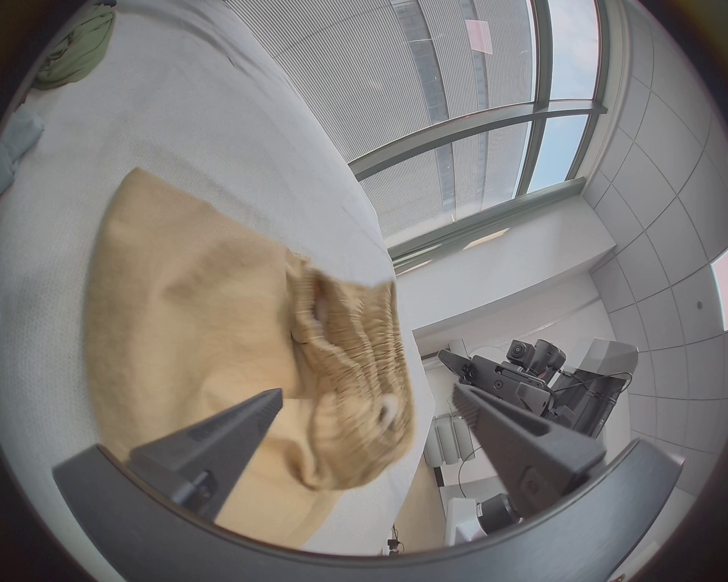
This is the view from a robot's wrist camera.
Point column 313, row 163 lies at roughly 46.5 cm from the camera.
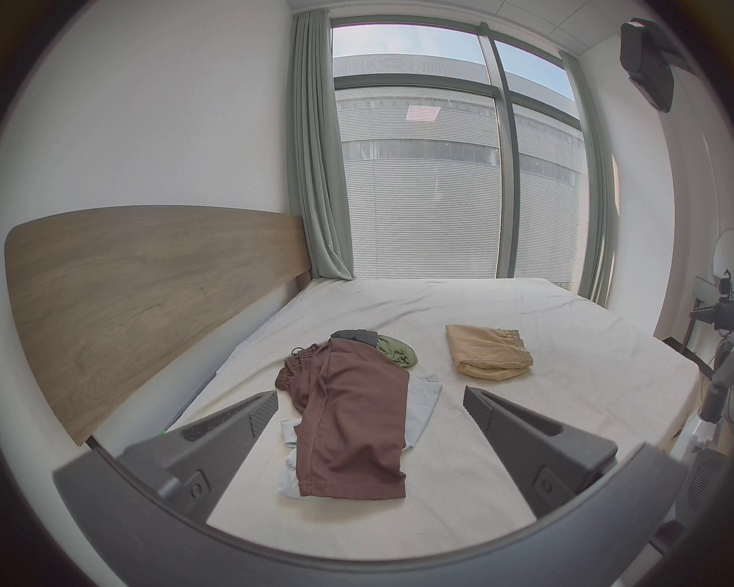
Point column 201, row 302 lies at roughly 48.4 cm from the camera.
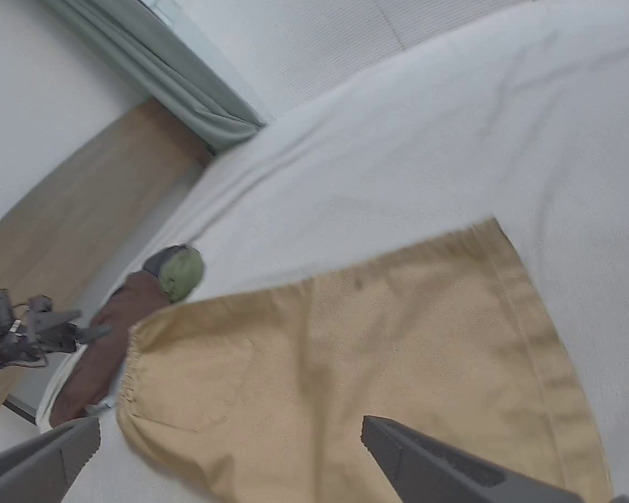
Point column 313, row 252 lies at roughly 37.2 cm from the camera.
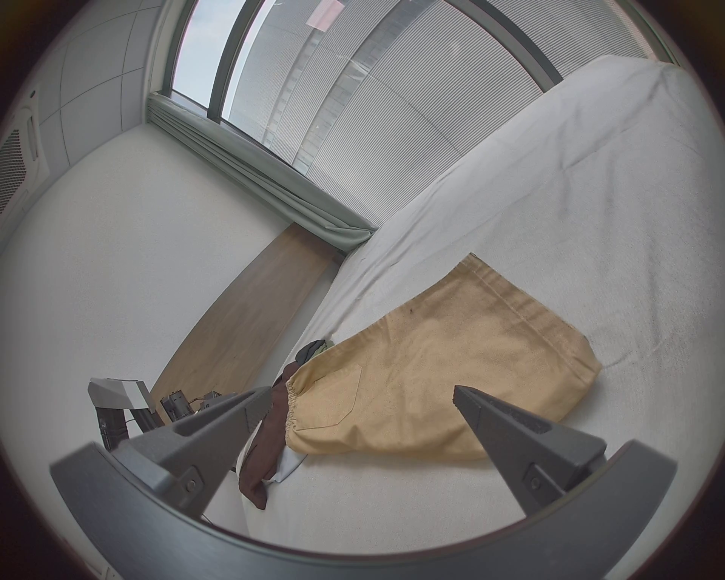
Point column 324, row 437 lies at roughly 24.0 cm from the camera.
